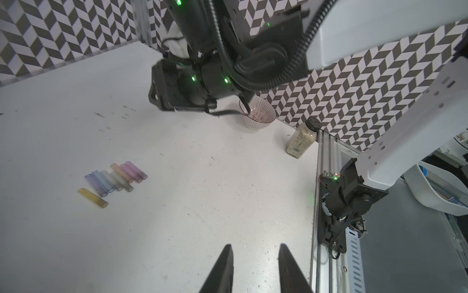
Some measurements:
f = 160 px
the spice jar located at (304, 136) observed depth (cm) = 46
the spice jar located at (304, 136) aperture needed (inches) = 2
